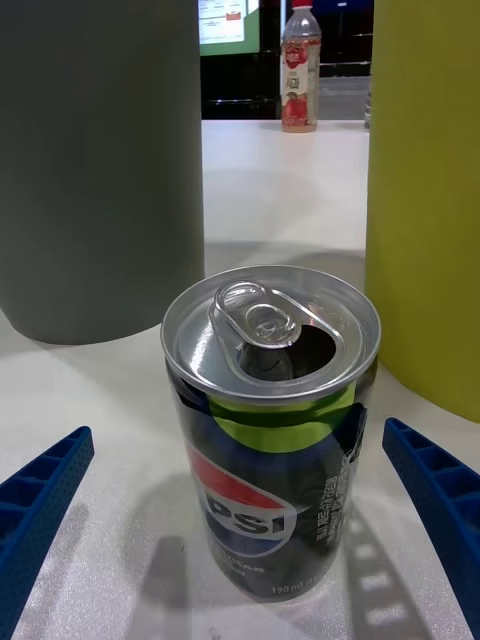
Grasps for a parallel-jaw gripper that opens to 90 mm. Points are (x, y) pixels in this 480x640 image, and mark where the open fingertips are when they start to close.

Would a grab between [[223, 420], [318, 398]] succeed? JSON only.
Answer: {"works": false, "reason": "too_narrow"}

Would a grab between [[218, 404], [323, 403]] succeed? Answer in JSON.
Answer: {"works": false, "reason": "too_narrow"}

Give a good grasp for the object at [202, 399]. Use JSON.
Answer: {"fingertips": [[140, 405], [407, 402]]}

